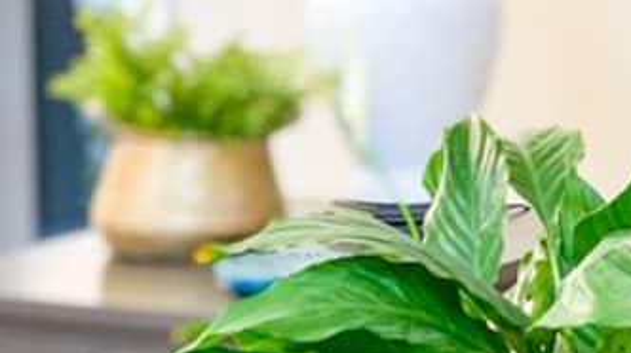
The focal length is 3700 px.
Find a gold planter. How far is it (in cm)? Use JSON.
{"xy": [181, 192], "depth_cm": 312.6}
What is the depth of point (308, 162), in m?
3.711
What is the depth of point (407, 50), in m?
3.130
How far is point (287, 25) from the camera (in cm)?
367.7
